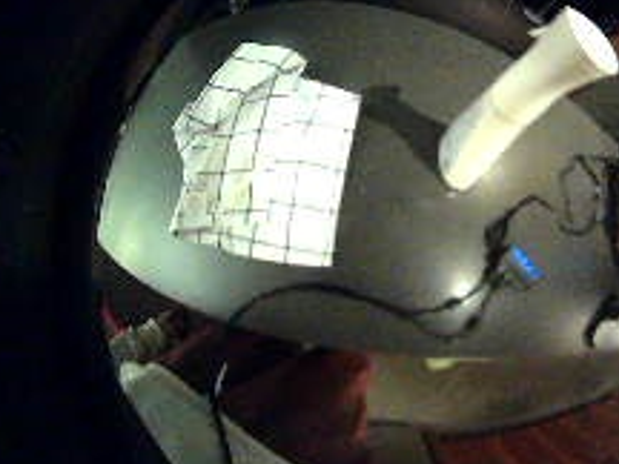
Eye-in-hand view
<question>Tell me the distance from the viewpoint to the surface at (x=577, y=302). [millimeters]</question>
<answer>approximately 179 mm</answer>
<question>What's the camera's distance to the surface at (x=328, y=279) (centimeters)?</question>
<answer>approximately 31.1 cm</answer>
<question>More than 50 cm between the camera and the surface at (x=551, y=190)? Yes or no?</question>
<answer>no</answer>
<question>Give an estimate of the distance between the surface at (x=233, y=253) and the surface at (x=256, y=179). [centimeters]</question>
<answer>approximately 10.7 cm</answer>
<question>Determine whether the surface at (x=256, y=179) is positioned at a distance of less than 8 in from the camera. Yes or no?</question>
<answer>no</answer>
